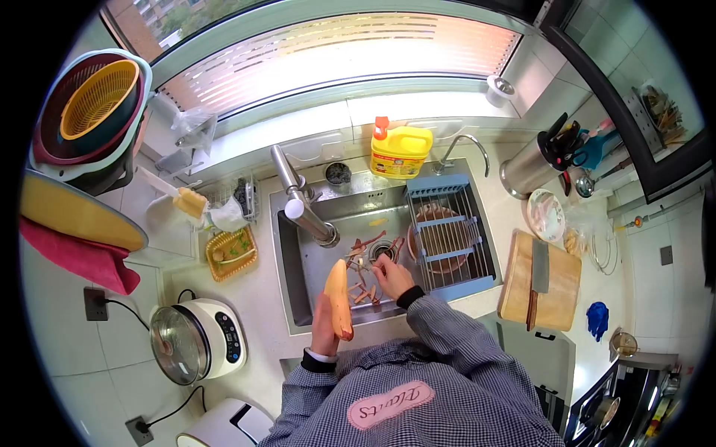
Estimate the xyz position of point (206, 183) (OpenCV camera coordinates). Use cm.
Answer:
(-55.3, -17.7, 61.3)

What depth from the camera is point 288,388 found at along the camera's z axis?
0.366 meters

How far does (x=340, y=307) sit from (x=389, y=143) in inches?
14.94

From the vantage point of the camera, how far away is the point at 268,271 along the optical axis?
0.628 m

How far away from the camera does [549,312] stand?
1.950 feet

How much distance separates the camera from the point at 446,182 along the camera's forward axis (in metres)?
0.711

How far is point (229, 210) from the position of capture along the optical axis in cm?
57.0

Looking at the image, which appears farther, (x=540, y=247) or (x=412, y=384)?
(x=540, y=247)

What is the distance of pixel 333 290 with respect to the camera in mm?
413

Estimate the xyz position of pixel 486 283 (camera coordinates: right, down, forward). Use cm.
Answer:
(35.5, 14.8, 63.2)

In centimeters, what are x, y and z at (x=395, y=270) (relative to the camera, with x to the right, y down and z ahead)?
(5.6, 7.7, 50.3)

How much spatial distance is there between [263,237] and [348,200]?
1.003 feet

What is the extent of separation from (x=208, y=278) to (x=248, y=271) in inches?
6.22

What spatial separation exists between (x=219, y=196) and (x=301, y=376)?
0.608 meters

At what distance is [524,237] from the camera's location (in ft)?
2.100

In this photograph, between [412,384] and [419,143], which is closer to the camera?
[412,384]

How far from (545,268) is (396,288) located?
626 millimetres

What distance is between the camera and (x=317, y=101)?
1.917 ft

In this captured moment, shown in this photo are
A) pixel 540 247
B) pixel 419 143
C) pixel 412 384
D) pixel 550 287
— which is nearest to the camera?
pixel 412 384

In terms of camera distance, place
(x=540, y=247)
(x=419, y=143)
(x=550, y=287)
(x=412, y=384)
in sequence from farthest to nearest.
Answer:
(x=540, y=247) → (x=550, y=287) → (x=419, y=143) → (x=412, y=384)

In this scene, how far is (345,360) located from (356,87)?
2.468ft

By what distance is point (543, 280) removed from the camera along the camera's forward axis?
670mm

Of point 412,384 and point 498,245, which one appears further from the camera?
point 498,245
